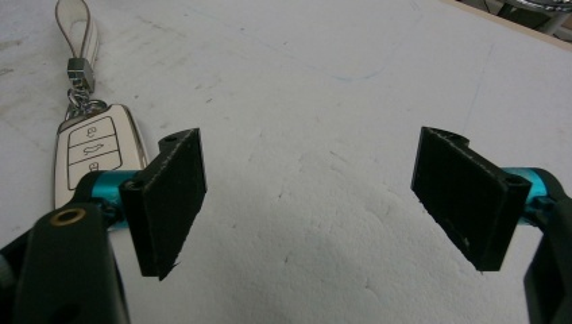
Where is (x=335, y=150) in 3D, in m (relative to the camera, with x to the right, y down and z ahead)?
(0.029, -0.007, 0.173)

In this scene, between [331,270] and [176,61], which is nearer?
[331,270]

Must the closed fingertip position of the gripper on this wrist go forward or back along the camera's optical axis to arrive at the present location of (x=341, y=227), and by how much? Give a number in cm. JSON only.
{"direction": "forward", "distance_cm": 3.2}

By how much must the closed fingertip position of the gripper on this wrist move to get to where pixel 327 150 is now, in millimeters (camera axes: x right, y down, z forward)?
(15, -13, 60)

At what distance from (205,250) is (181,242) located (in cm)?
4.9

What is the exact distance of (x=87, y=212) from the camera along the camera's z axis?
64mm

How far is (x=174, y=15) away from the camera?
240 mm

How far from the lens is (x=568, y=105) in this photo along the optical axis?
227 millimetres

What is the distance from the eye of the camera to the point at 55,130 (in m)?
0.159

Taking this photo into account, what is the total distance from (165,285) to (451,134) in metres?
0.123

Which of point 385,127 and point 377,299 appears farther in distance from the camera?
point 385,127

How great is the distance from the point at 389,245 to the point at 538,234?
8.4cm

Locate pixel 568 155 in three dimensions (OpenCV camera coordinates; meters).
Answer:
(0.188, -0.004, 0.193)

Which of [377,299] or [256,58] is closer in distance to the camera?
[377,299]

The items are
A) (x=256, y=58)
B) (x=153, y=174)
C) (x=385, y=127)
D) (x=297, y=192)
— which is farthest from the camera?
(x=256, y=58)

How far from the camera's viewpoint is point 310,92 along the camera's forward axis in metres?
0.202

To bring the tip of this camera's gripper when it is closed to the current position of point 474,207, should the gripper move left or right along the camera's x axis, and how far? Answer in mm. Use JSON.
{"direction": "right", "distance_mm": 44}

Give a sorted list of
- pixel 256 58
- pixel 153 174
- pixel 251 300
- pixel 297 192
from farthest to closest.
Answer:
pixel 256 58, pixel 297 192, pixel 251 300, pixel 153 174

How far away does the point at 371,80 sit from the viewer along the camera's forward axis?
218 millimetres

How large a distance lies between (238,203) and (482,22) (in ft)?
1.033

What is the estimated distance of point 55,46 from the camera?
201mm

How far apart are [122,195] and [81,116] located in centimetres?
10.9

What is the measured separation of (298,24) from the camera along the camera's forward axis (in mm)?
252

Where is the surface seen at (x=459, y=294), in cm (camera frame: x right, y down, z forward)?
(7.8, 6.0, 13.1)

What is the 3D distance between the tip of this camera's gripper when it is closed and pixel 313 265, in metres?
0.045

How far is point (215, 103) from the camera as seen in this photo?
0.185m

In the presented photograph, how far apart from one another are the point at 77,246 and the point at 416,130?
0.188 meters
